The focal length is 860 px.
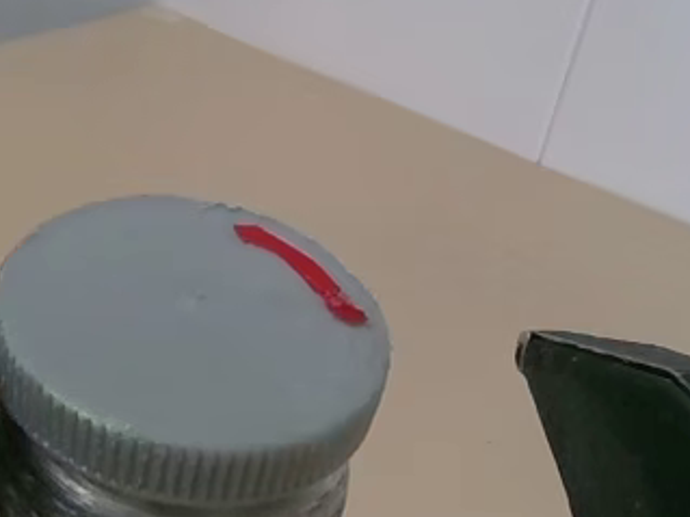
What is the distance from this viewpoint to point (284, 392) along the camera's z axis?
0.263 ft

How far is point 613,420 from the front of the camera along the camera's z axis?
0.088 meters

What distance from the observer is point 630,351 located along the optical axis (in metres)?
0.089

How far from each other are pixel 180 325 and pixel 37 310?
1.5cm

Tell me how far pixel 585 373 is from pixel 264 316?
34mm

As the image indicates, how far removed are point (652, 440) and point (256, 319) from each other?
1.52 inches

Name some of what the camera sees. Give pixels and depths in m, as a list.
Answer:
- grey ribbed lid (187, 349): 0.082 m

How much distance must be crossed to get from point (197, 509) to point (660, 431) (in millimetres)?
42

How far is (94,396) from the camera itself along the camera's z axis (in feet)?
0.242

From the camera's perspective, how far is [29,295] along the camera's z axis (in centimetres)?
8.4

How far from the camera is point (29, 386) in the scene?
75 mm

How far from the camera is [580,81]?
2.211 ft

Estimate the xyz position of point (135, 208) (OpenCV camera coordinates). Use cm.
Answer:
(-2.5, -0.6, 10.0)

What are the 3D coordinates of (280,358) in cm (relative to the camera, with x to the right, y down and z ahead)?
(-0.7, 1.0, 8.4)

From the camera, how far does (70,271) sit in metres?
0.088
